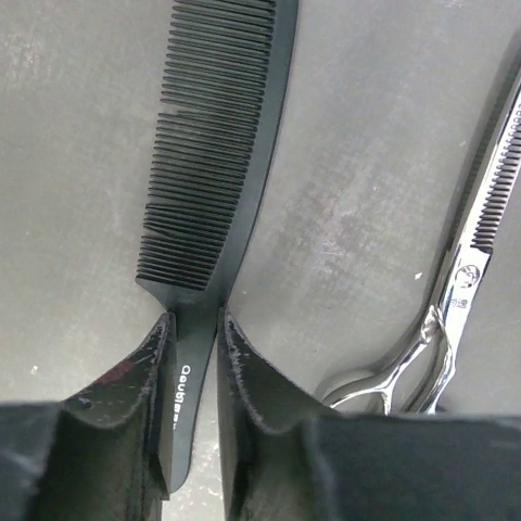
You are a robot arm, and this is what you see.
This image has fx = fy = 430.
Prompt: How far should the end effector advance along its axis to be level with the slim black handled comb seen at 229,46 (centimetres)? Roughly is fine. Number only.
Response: 5

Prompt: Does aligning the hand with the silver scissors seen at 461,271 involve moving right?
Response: Yep

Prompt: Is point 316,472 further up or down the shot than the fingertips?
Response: Down

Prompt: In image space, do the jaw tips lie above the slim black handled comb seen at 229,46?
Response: Nope

